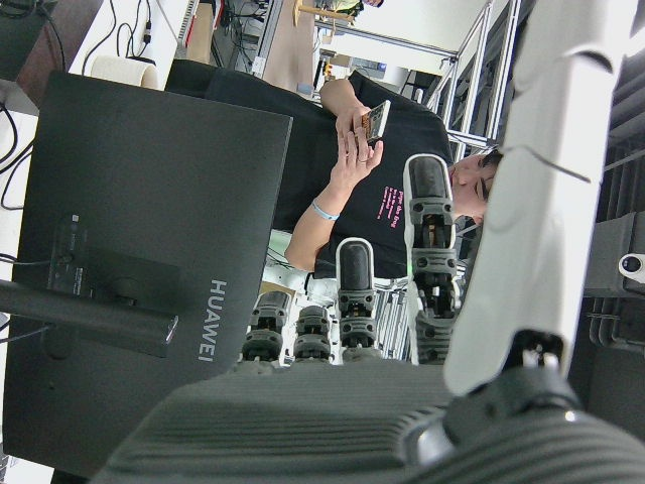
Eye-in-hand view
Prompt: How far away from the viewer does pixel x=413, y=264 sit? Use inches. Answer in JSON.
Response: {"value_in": 7.3}

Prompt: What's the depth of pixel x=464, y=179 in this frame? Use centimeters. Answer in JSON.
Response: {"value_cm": 110.7}

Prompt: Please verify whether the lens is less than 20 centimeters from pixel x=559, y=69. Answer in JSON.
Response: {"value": true}

